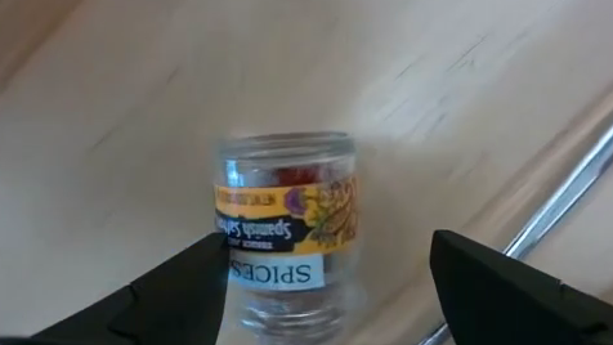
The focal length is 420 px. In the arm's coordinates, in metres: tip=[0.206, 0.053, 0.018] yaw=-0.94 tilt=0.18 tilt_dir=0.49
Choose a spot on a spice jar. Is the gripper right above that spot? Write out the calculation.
Spice jar: pixel (283, 238)
Spot straight below the gripper: (332, 247)
Error right in the picture ~ -0.013 m
Error up in the picture ~ 0.004 m
Picture right, in the arm's axes = (cos(yaw), sin(yaw)) = (cos(-0.94), sin(-0.94)) = (0.590, -0.808)
Picture up, in the arm's axes = (-sin(yaw), cos(yaw)) = (0.808, 0.590)
Move = error right * picture right + error up * picture up = -0.013 * (0.590, -0.808) + 0.004 * (0.808, 0.590) = (-0.004, 0.013) m
Goal = tip + move = (0.206, 0.053) + (-0.004, 0.013) = (0.202, 0.066) m
Length of the move = sqrt((-0.004)**2 + 0.013**2) = 0.014 m
Lined up (within 0.02 m)? 0.014 < 0.02, so yes
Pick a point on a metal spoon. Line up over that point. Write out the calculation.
Metal spoon: pixel (522, 249)
Spot straight below the gripper: (332, 247)
Error right in the picture ~ 0.072 m
Error up in the picture ~ -0.014 m
Picture right, in the arm's axes = (cos(yaw), sin(yaw)) = (cos(-0.94), sin(-0.94)) = (0.590, -0.808)
Picture up, in the arm's axes = (-sin(yaw), cos(yaw)) = (0.808, 0.590)
Move = error right * picture right + error up * picture up = 0.072 * (0.590, -0.808) + (-0.014) * (0.808, 0.590) = (0.031, -0.066) m
Goal = tip + move = (0.206, 0.053) + (0.031, -0.066) = (0.237, -0.013) m
Length of the move = sqrt(0.031**2 + (-0.066)**2) = 0.073 m
Lined up before the move (within 0.02 m)? 0.073 >= 0.02, so no
